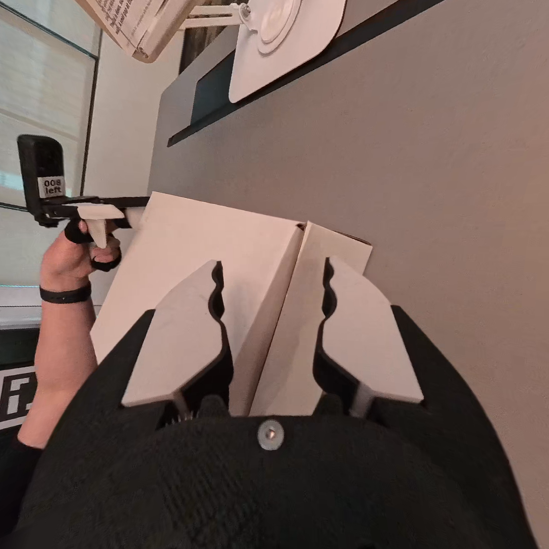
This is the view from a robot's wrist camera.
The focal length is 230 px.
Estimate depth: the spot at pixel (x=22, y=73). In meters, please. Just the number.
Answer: 1.949
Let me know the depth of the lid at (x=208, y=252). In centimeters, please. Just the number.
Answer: 19.4
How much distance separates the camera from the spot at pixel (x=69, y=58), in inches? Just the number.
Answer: 82.7
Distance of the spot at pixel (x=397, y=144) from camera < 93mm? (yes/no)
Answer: no
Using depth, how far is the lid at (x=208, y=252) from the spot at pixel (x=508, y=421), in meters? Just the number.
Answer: 0.235
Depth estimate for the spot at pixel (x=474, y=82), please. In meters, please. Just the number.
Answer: 0.168
